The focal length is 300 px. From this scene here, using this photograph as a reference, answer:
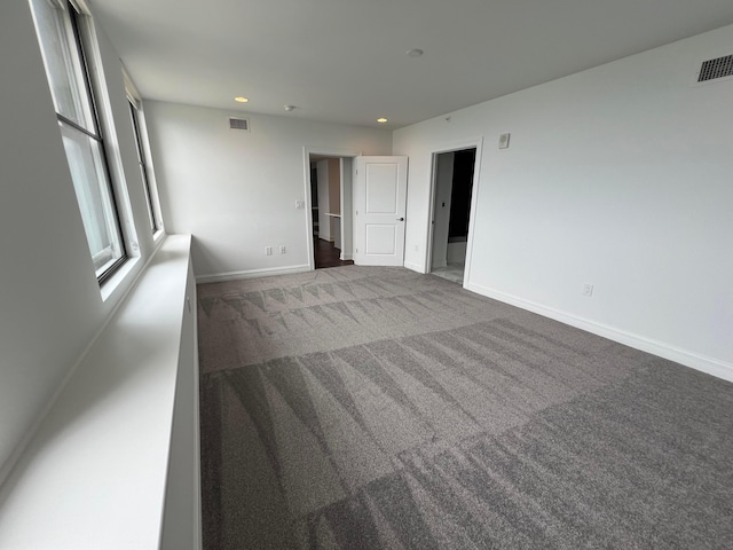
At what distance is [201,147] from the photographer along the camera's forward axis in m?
4.25

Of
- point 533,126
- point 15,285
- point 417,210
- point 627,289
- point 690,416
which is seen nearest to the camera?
point 15,285

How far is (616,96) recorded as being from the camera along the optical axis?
270 centimetres

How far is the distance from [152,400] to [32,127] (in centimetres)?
103

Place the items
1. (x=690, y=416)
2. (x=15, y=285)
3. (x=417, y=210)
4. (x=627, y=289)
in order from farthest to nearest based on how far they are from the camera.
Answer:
(x=417, y=210), (x=627, y=289), (x=690, y=416), (x=15, y=285)

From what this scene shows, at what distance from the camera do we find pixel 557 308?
3377 millimetres

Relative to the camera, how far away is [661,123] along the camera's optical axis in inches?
97.5

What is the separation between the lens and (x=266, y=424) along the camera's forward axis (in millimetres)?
1832

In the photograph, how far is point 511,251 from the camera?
3812 mm

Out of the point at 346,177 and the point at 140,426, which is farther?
the point at 346,177

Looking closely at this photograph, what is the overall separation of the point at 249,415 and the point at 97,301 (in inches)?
41.1

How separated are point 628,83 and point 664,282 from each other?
1762mm

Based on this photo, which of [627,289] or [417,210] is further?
[417,210]

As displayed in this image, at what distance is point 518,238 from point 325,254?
13.3 feet

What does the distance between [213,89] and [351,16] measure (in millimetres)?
2245

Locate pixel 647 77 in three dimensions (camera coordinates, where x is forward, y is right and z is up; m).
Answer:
(2.51, 2.35, 1.65)

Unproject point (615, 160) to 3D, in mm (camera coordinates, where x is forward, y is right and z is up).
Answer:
(2770, 2299, 1052)

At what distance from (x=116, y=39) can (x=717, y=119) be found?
457 centimetres

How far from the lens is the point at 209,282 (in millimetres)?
4680

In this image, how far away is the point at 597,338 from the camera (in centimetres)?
297

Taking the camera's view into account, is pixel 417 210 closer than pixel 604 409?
No

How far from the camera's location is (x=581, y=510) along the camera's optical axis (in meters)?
1.37

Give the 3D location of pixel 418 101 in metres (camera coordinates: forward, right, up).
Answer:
(3.87, 0.67, 2.24)
